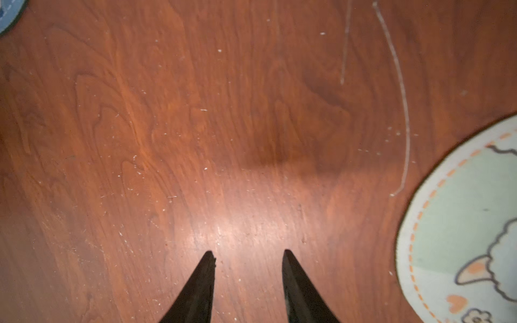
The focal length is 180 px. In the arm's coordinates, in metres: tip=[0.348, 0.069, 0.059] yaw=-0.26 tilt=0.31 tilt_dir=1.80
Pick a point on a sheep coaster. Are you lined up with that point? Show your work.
Sheep coaster: at (461, 224)
Going straight down, the gripper lands at: (261, 214)
Error right in the picture: about 0.136 m
Error up in the picture: about 0.004 m
Picture right, in the arm's axes = (cos(yaw), sin(yaw)) = (cos(-0.26), sin(-0.26)) = (0.966, -0.257)
Picture up, in the arm's axes = (-sin(yaw), cos(yaw)) = (0.257, 0.966)
Move = error right * picture right + error up * picture up = 0.136 * (0.966, -0.257) + 0.004 * (0.257, 0.966) = (0.132, -0.031) m
New position = tip + move = (0.348, 0.069) + (0.132, -0.031) = (0.480, 0.038) m
Length of the move = sqrt(0.132^2 + (-0.031)^2) = 0.136 m
Lined up (within 0.02 m)? 0.136 >= 0.02, so no
